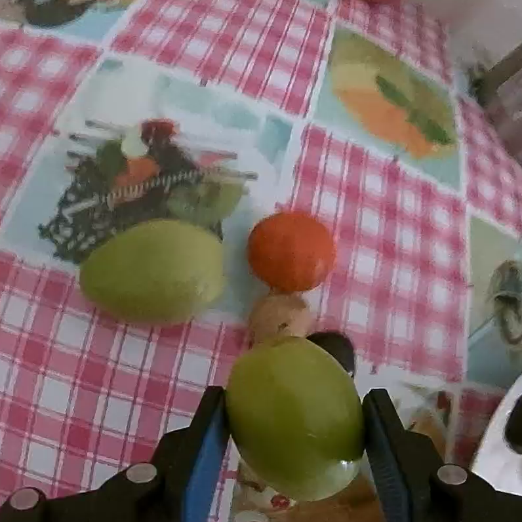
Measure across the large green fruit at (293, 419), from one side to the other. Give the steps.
True size ≈ 3.6 cm
Edge pixels: (236, 442), (358, 395)
Size in the image = √((358 − 236)² + (442 − 395)²) = 131 px
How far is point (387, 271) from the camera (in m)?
0.210
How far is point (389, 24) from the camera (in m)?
0.290
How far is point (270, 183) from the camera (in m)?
0.195
